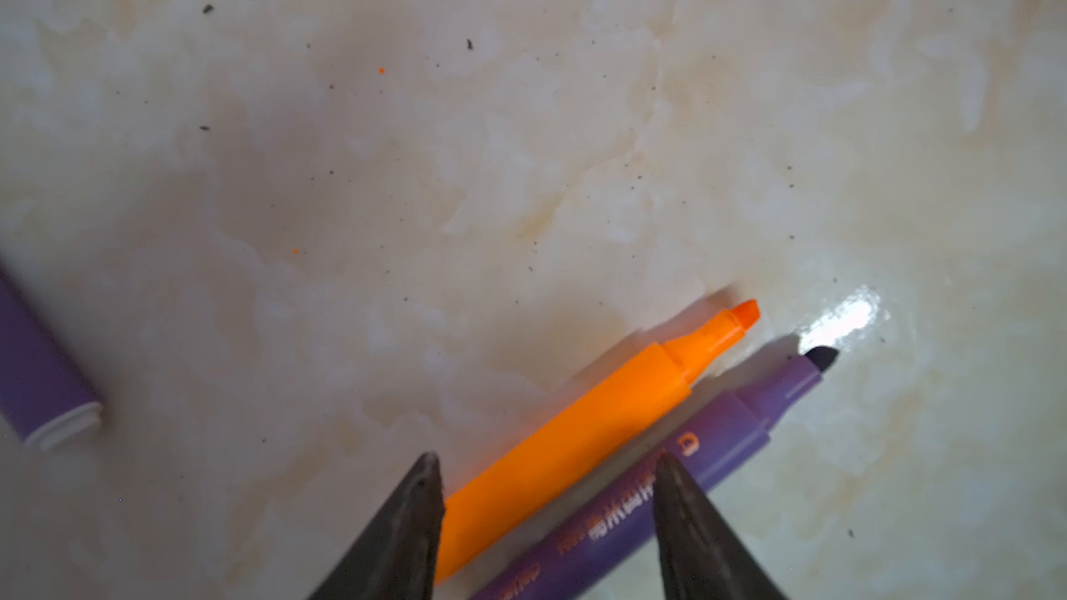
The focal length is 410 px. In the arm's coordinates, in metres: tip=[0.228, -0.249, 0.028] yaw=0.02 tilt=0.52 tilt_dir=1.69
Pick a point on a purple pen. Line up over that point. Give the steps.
Purple pen: pixel (721, 435)
Going straight down, the gripper lands at: (543, 454)
Offset right in the picture ≈ 0.044 m
Offset up in the picture ≈ 0.006 m
Picture right, in the arm's axes = (cos(yaw), sin(yaw)) = (cos(0.02), sin(0.02)) = (1.000, 0.020)
Picture up, in the arm's axes = (-sin(yaw), cos(yaw)) = (-0.020, 1.000)
Move = offset right × picture right + offset up × picture up = 0.044 × (1.000, 0.020) + 0.006 × (-0.020, 1.000) = (0.044, 0.007) m
New position = tip + move = (0.228, -0.249) + (0.044, 0.007) = (0.272, -0.242) m
Distance to move = √(0.044² + 0.007²) = 0.045 m
Lined up before the move (within 0.02 m)? 0.045 ≥ 0.02, so no
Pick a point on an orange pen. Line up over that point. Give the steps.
Orange pen: pixel (635, 397)
Going straight down, the gripper lands at: (543, 454)
Offset right in the picture ≈ 0.023 m
Offset up in the picture ≈ 0.015 m
Picture right, in the arm's axes = (cos(yaw), sin(yaw)) = (cos(0.02), sin(0.02)) = (1.000, 0.020)
Picture up, in the arm's axes = (-sin(yaw), cos(yaw)) = (-0.020, 1.000)
Move = offset right × picture right + offset up × picture up = 0.023 × (1.000, 0.020) + 0.015 × (-0.020, 1.000) = (0.023, 0.015) m
New position = tip + move = (0.228, -0.249) + (0.023, 0.015) = (0.251, -0.234) m
Distance to move = √(0.023² + 0.015²) = 0.027 m
Lined up before the move (within 0.02 m)? 0.027 ≥ 0.02, so no
